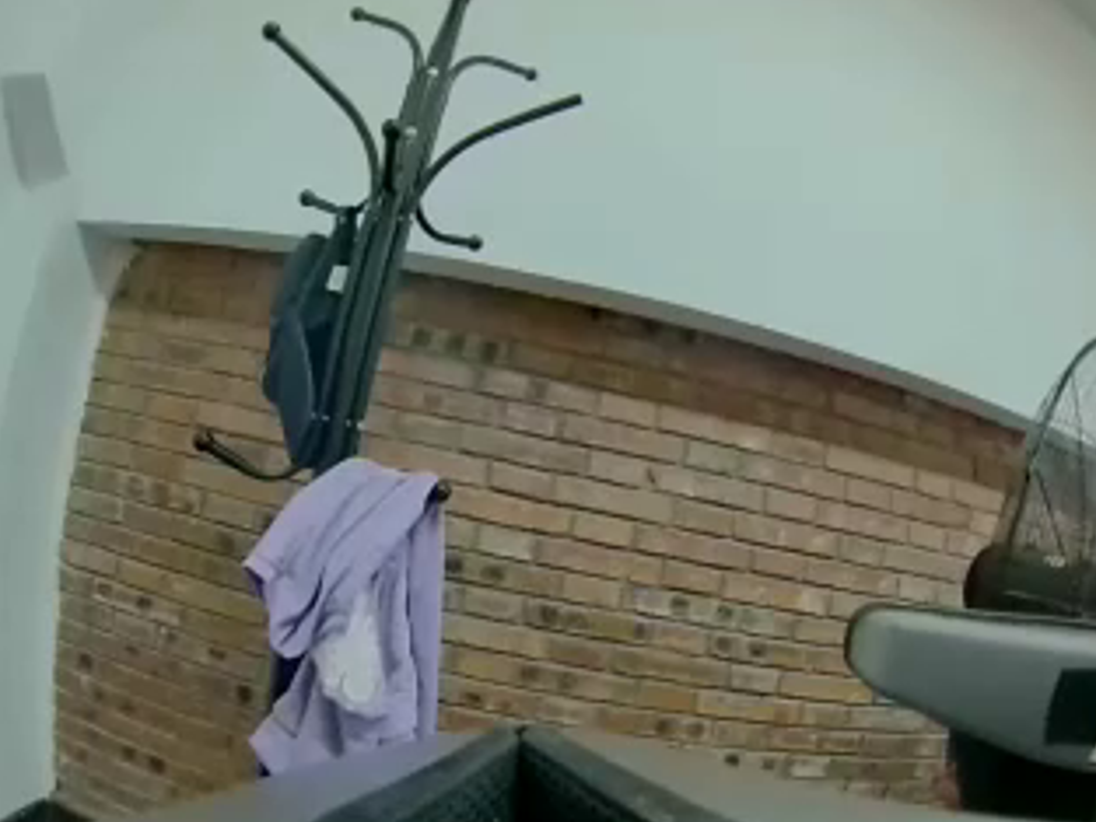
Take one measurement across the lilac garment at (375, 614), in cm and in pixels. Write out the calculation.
True size: about 16.2 cm
Edges: (269, 619), (437, 612)
Apparent size = sqrt((437 - 269)^2 + (619 - 612)^2) = 168 px
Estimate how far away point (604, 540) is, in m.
0.951
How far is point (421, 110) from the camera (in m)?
0.544
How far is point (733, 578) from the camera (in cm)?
94.5
